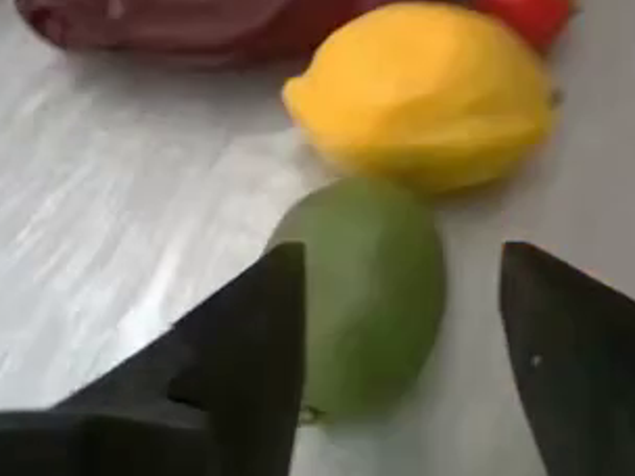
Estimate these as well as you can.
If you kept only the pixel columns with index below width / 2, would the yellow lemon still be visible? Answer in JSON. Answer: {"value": "no"}
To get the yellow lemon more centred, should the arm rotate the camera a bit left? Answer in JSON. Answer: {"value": "no"}
